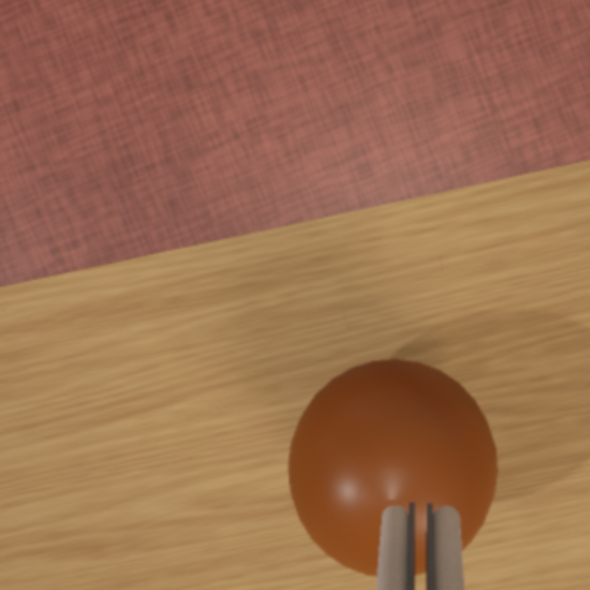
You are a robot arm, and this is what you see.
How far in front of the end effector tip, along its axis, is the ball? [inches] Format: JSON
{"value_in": 3.1}
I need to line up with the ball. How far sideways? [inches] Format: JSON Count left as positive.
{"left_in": 0.3}
